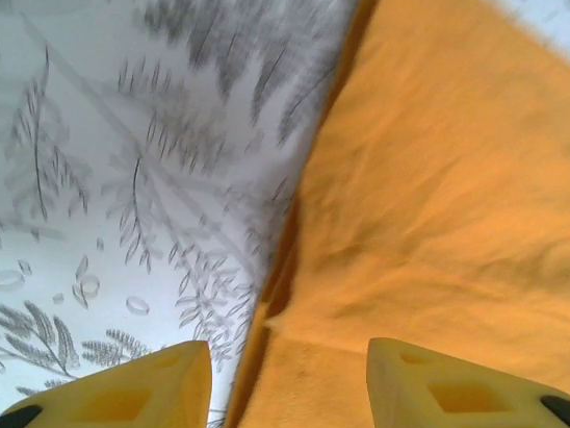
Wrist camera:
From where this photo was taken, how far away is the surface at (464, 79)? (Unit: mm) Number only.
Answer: 170
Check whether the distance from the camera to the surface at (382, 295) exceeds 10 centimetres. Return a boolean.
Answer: true
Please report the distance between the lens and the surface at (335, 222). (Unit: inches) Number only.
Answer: 6
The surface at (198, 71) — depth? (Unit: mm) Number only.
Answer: 139
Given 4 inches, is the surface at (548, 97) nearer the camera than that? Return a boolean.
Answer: false
